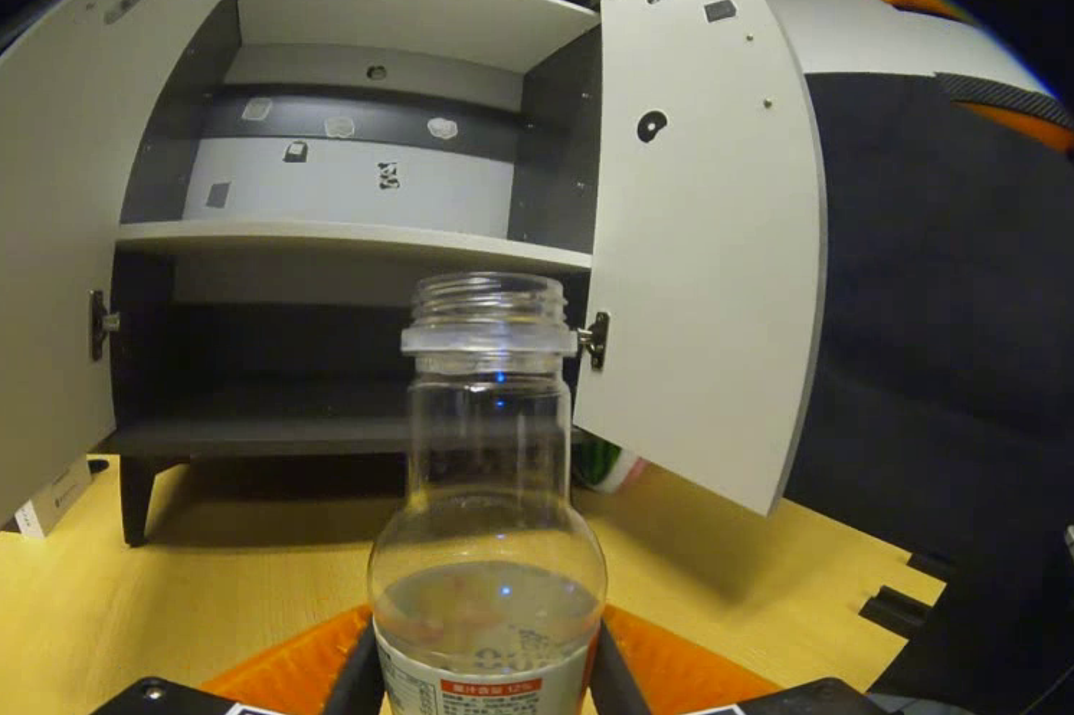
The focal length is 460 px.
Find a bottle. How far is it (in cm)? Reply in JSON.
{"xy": [487, 563], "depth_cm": 10.0}
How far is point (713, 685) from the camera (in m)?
0.083
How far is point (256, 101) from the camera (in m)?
0.456
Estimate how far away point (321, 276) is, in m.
0.582
